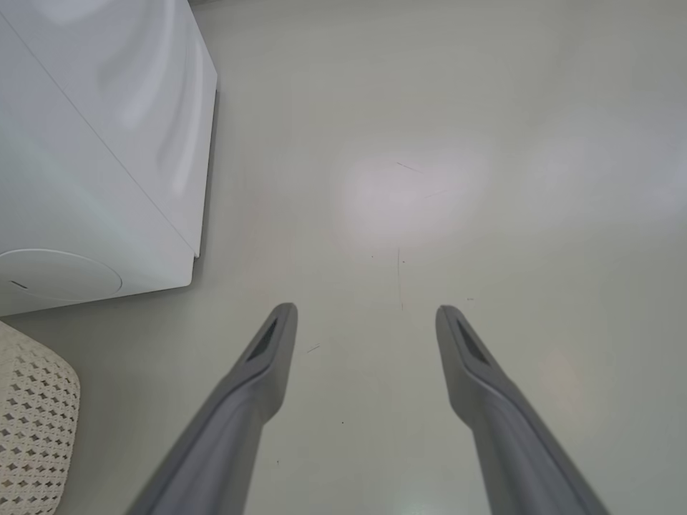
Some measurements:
For my depth test, please say which of the big white boxy washing machine seen at (x=41, y=143) and the small cream-white perforated plastic basket seen at (x=26, y=408) is the farther object.
A. the big white boxy washing machine
B. the small cream-white perforated plastic basket

B

What distance is point (x=601, y=347) from the camera at?
A. 30.9 centimeters
B. 14.2 centimeters
C. 6.5 centimeters
D. 67.1 centimeters

A

How far is the big white boxy washing machine seen at (x=41, y=143) located from the small cream-white perforated plastic basket seen at (x=26, y=408)?
A. 31.1 centimeters
B. 45.8 centimeters
C. 21.2 centimeters
D. 67.3 centimeters

C

Please report the distance between the lens and point (x=605, y=228).
A. 36.9 centimeters
B. 15.1 centimeters
C. 23.6 centimeters

A

Can you tell me which is farther away, point (x=459, y=105) or point (x=137, y=400)?
A. point (x=137, y=400)
B. point (x=459, y=105)

B

Where along the depth axis is point (x=171, y=154), counting from the camera?
A. 38.8 centimeters
B. 75.7 centimeters
C. 19.9 centimeters
D. 147.8 centimeters

A

From this vantage point, how far off is point (x=394, y=226)?
A. 86.7 centimeters
B. 41.5 centimeters

B

